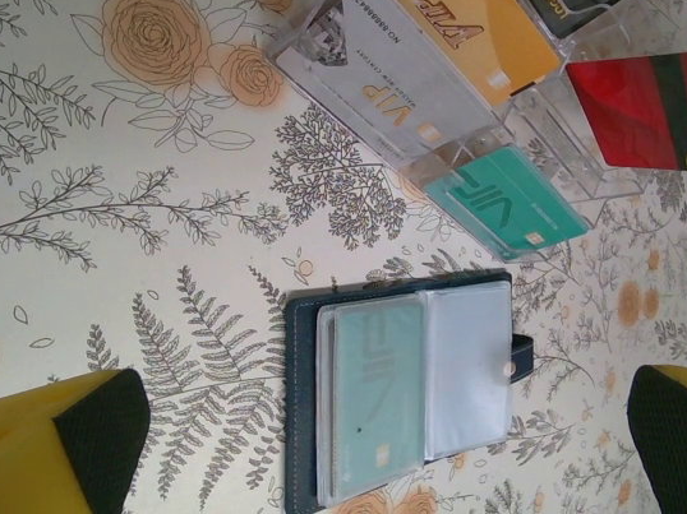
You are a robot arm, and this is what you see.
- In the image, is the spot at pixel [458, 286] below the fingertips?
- no
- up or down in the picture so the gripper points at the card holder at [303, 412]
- down
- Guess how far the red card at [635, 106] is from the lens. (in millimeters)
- approx. 237 mm
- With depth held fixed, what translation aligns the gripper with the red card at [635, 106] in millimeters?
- right 121 mm; up 13 mm
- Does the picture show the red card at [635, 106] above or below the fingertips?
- above
